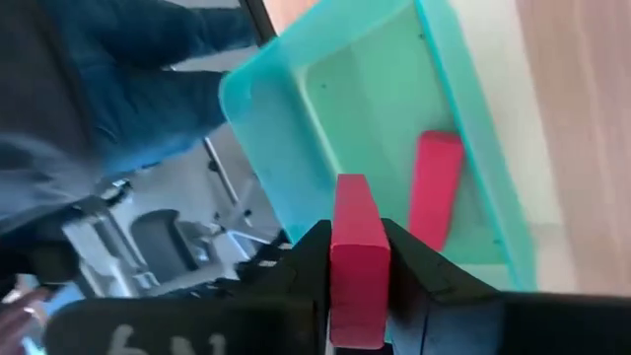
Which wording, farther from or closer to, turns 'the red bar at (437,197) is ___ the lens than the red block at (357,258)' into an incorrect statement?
closer to
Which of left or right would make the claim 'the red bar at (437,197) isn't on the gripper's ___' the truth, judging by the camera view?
left
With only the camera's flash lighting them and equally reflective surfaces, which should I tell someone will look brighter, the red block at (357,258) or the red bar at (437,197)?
the red block
